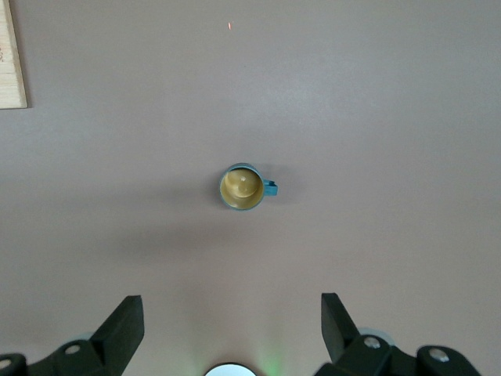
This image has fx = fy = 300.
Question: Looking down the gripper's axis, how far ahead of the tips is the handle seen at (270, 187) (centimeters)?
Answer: roughly 42.7 cm

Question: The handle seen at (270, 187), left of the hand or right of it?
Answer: right

